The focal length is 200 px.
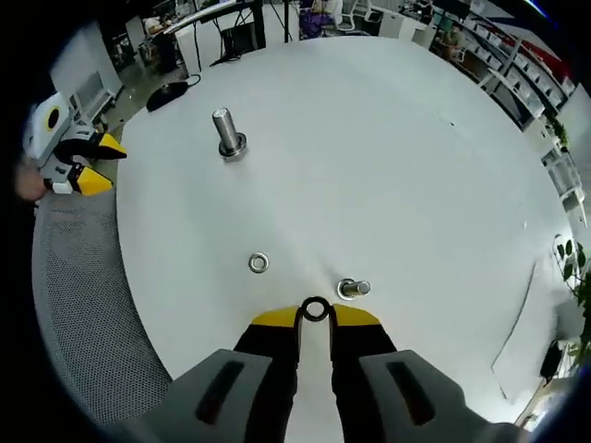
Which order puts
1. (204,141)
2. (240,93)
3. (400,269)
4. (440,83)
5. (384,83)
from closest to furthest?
(400,269), (204,141), (240,93), (384,83), (440,83)

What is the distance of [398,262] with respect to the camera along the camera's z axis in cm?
18.4

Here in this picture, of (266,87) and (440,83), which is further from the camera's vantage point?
(440,83)

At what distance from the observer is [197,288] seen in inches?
6.65

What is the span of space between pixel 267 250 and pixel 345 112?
230 mm

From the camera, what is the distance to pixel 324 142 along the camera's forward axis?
0.773 feet

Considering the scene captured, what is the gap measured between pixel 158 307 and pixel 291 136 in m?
0.270

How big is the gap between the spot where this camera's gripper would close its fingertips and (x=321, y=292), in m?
0.047

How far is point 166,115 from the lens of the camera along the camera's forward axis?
272 mm

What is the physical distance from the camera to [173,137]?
245 millimetres

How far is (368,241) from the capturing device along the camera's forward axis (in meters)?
0.191

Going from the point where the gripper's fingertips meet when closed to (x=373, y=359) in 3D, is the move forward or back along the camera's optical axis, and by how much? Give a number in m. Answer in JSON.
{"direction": "back", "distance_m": 0.074}

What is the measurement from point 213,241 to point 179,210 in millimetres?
66

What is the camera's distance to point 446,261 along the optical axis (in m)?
0.184

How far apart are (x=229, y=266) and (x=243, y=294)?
32 millimetres

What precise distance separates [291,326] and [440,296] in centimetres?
18.5

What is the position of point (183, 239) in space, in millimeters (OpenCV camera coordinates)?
(-139, 21, 186)

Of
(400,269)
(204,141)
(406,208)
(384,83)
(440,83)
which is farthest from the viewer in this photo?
(440,83)

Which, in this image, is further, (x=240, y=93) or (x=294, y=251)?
(x=240, y=93)

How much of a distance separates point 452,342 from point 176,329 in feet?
1.027

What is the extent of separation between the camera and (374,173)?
22.0 centimetres

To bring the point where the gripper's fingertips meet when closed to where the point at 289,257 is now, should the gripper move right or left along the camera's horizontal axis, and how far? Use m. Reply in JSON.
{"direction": "left", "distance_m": 0.028}

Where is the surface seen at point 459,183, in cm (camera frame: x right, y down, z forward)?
(22.9, -5.7, 22.4)

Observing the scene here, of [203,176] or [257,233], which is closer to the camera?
[257,233]

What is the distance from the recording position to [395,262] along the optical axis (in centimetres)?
18.3

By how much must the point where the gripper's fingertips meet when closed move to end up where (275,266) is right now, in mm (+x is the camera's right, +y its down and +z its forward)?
(-41, -12, 53)

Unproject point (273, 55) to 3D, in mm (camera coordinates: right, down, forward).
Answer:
(-83, -410, 350)
